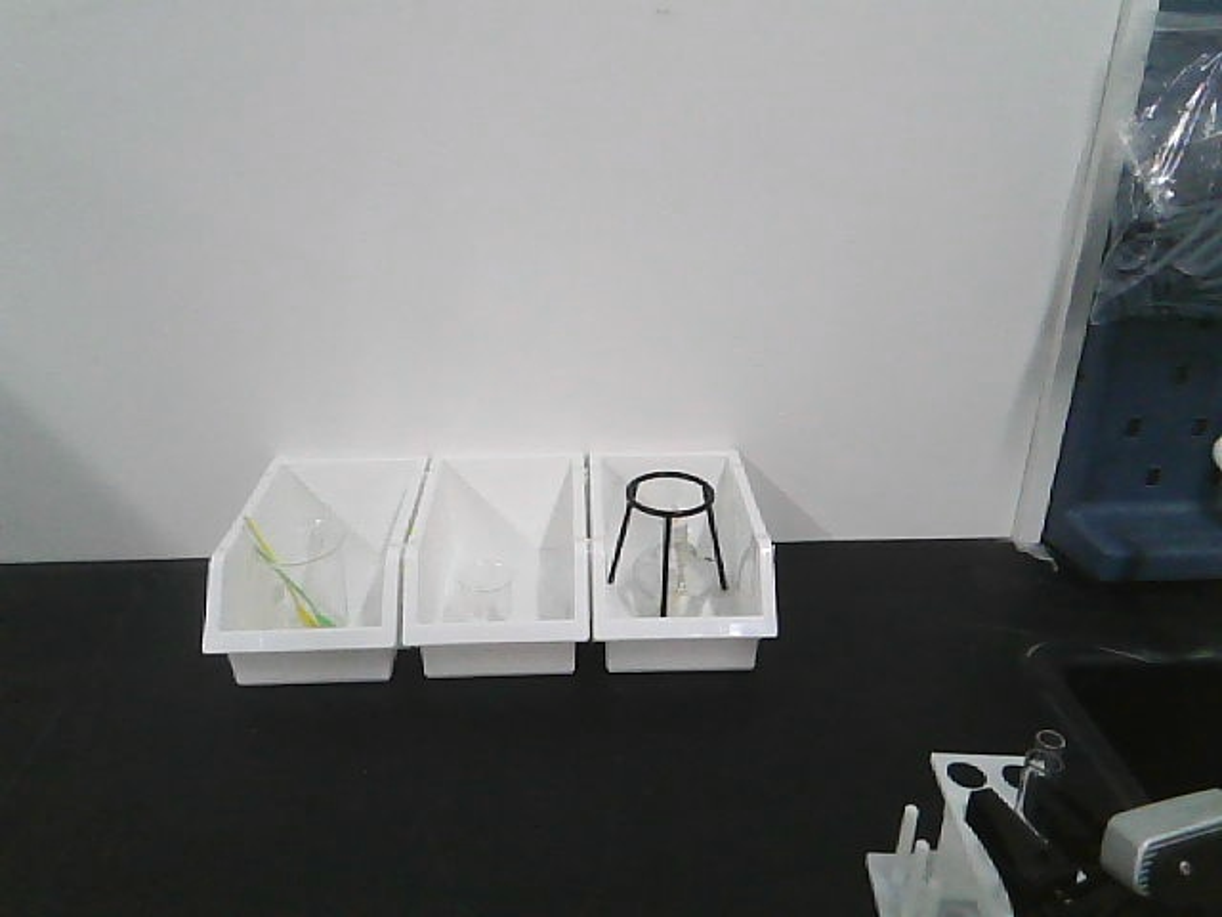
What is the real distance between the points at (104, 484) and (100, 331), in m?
0.163
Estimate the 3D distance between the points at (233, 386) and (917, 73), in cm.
70.2
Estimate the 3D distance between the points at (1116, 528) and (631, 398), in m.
0.508
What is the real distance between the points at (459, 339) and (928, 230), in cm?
45.9
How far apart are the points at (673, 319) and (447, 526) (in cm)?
31.3
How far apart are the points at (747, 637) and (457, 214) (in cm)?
45.7
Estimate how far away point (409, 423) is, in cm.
94.0
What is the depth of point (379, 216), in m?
0.858
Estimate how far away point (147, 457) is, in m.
0.950
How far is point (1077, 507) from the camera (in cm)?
97.5
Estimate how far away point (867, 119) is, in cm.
84.6
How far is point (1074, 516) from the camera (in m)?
0.973
